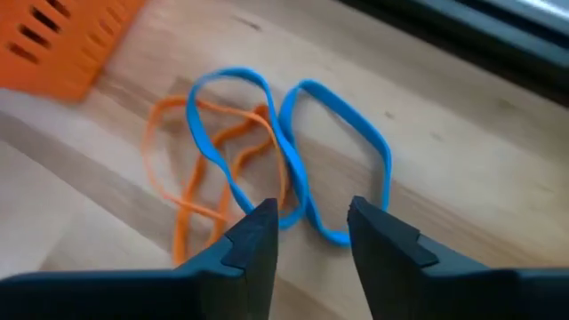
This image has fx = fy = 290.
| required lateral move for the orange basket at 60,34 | left |
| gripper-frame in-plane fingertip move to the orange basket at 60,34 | 10.0 centimeters to the left and 6.2 centimeters up |
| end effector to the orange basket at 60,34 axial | 2.4 centimeters |
